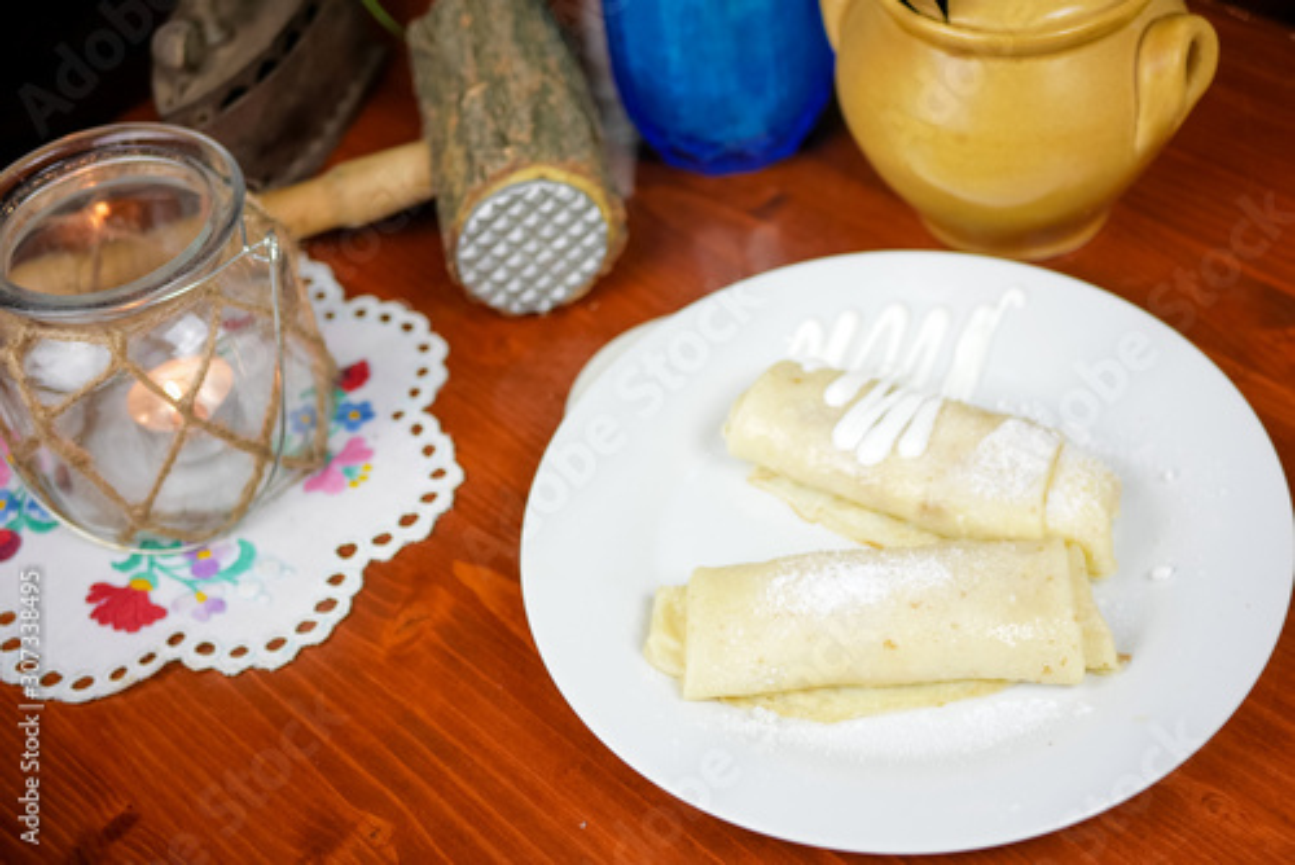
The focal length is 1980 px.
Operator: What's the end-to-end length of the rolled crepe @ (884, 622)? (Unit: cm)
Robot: about 15.0 cm
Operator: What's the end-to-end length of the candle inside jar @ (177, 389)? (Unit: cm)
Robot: about 4.1 cm
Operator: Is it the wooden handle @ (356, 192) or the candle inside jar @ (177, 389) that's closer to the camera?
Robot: the candle inside jar
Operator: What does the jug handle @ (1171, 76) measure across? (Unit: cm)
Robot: about 2.7 cm
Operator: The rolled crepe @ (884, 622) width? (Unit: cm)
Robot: about 4.5 cm
